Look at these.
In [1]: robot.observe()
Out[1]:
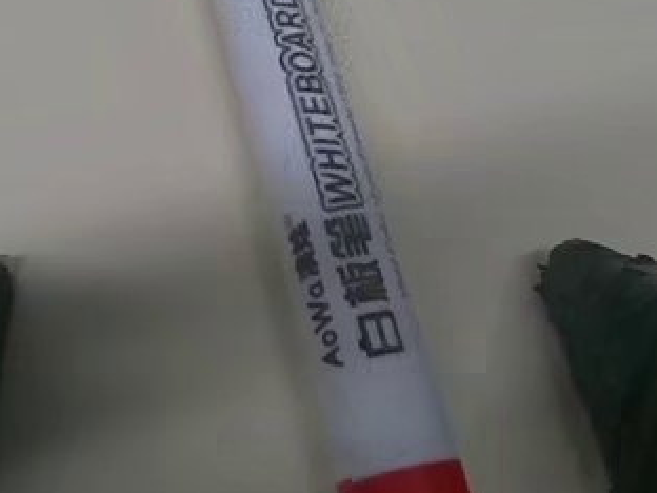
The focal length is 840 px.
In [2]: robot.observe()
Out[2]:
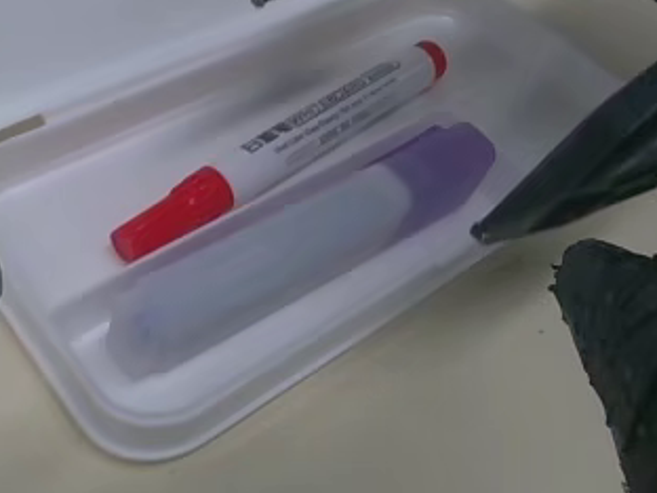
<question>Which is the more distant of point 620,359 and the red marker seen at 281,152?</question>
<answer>The red marker seen at 281,152.</answer>
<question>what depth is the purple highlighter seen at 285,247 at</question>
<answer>~20.9 centimeters.</answer>
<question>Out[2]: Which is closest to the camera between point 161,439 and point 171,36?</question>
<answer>Point 161,439.</answer>
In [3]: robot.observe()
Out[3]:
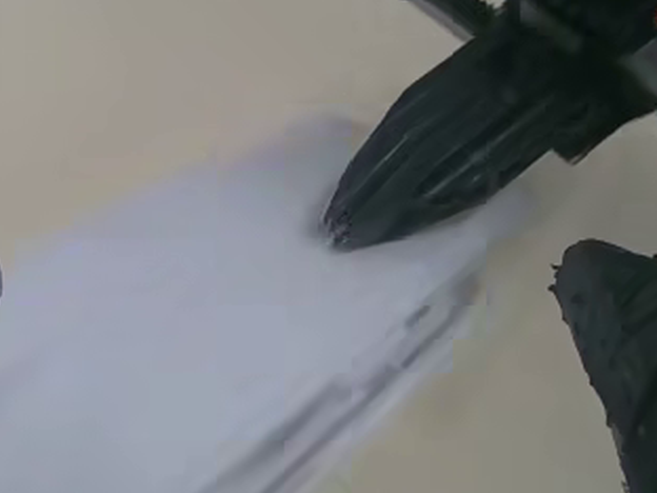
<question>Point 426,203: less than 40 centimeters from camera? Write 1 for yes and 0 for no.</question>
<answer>1</answer>
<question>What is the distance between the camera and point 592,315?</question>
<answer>~10.0 centimeters.</answer>
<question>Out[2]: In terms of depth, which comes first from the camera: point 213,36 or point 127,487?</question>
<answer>Point 127,487.</answer>
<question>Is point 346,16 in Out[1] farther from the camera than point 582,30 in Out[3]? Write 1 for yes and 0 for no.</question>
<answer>0</answer>
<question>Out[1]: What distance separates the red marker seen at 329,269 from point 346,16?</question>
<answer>~5.5 centimeters.</answer>
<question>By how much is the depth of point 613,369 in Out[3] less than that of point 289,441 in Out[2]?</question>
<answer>10.0 centimeters.</answer>
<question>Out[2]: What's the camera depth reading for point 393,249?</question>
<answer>~23.1 centimeters.</answer>
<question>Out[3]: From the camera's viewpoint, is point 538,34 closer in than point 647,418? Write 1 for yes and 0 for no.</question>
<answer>0</answer>
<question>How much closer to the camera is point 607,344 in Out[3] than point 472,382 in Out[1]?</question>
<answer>2.1 centimeters.</answer>
